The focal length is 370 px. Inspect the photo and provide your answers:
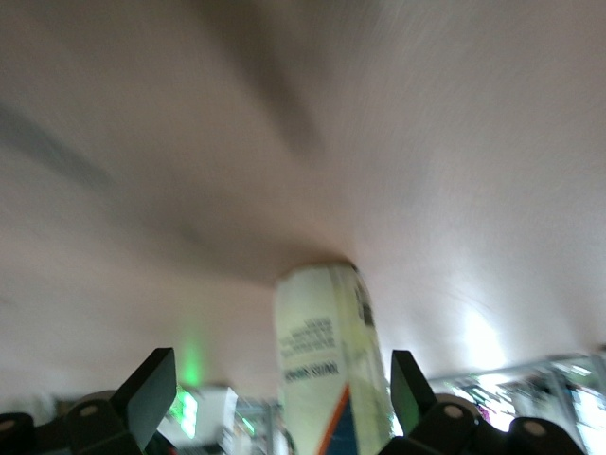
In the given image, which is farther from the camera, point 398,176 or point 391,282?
point 391,282

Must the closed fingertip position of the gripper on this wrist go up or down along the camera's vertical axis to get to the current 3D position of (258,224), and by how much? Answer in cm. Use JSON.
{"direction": "up", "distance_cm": 6.6}

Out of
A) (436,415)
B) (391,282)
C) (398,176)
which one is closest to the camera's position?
(436,415)

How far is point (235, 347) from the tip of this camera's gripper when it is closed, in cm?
36.1

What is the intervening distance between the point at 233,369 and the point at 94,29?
649 mm

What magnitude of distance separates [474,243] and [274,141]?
189mm

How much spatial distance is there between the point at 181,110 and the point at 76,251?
13.2cm

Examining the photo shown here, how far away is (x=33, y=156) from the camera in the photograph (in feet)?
0.460

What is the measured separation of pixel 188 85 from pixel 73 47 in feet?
0.108

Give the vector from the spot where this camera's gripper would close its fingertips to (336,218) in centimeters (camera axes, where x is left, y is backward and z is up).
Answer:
(-2.8, -4.9, 7.0)

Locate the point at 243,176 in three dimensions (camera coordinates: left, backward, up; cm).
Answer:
(2.8, -16.8, 2.5)

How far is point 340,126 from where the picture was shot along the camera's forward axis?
5.74 inches

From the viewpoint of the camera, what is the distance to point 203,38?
107mm

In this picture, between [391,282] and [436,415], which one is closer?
[436,415]

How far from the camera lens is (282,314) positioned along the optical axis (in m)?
0.275

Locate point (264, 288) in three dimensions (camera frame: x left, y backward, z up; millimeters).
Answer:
(34, -305, -47)

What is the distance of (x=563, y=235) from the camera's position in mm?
277

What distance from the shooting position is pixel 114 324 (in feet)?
1.128

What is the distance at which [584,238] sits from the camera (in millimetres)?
288

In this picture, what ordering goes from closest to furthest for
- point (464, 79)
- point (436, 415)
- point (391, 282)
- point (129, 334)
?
point (436, 415) → point (464, 79) → point (391, 282) → point (129, 334)

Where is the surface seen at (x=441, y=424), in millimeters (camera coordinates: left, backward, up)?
(-37, -99, -52)

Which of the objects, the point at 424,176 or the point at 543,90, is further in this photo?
the point at 424,176

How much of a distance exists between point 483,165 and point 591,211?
122 mm

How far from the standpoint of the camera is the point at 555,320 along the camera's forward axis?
23.93 inches

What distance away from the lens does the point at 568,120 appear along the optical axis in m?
0.158

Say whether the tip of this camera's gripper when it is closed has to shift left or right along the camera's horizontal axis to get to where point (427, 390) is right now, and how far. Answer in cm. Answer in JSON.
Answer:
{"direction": "right", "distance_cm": 4.9}
